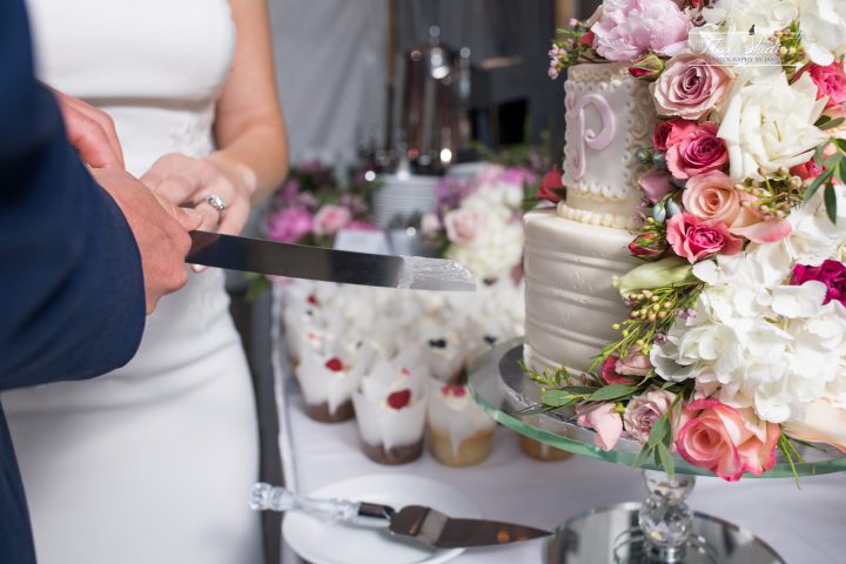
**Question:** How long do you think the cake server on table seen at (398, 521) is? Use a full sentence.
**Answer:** The length of the cake server on table seen at (398, 521) is about 25.3 centimetres.

